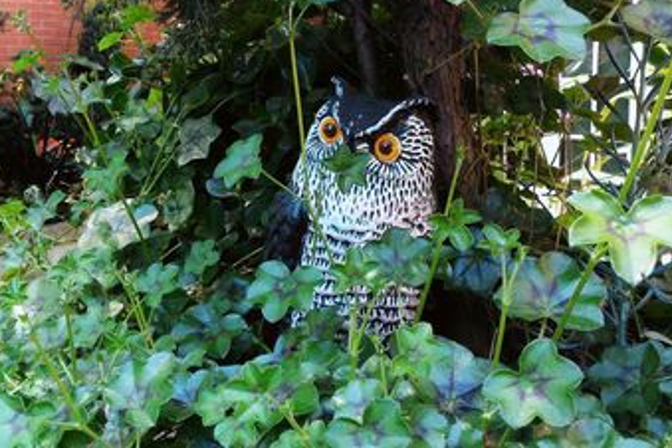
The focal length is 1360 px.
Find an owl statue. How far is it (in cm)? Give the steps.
Pixel: (359, 203)
Edge pixels: (336, 310), (379, 100)
Size in pixels = sqrt((379 - 336)^2 + (310 - 100)^2) = 214 px
Actual size: about 27.7 cm
Distance from the camera = focal length * actual size / size in pixels = 1360 * 27.7 / 214 = 176.0 cm
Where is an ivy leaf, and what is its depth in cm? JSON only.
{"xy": [631, 230], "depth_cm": 132.5}
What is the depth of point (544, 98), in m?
2.04
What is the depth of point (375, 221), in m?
1.74
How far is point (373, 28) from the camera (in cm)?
199.6
